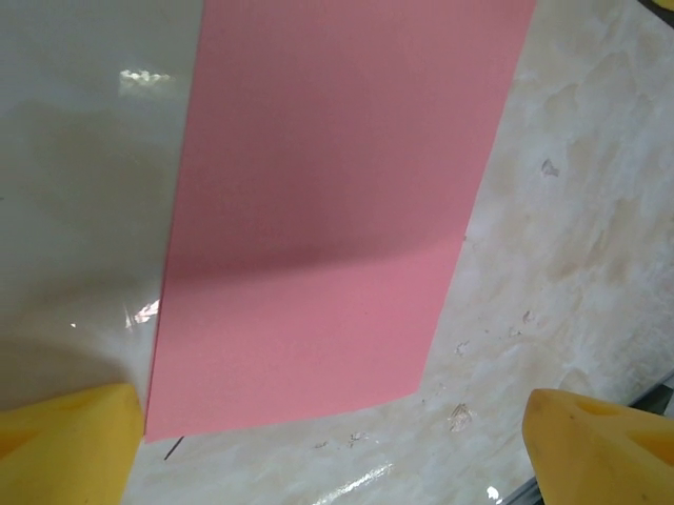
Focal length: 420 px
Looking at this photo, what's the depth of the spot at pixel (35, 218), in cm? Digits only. 7.4
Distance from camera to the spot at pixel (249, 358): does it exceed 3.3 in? Yes.
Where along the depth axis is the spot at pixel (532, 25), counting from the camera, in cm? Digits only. 12.6
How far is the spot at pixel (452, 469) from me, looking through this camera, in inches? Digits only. 8.1
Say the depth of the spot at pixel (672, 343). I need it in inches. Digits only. 14.5
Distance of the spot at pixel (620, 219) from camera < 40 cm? Yes.
